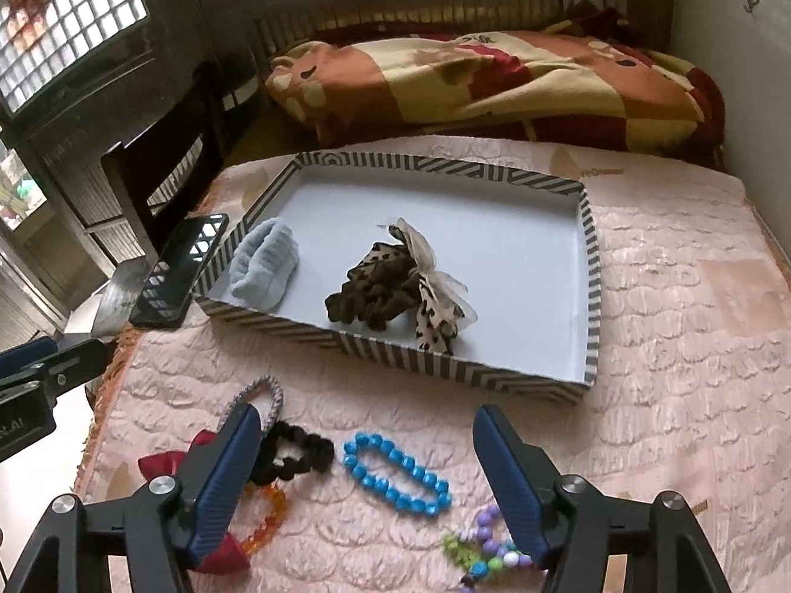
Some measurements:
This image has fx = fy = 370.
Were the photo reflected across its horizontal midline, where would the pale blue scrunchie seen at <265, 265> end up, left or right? Left.
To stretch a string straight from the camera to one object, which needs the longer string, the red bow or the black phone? The black phone.
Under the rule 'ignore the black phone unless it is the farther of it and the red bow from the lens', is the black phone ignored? No.
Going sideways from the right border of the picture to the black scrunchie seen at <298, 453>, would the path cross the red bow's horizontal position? No.
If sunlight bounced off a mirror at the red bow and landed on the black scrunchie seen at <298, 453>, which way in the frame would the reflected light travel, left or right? Right.
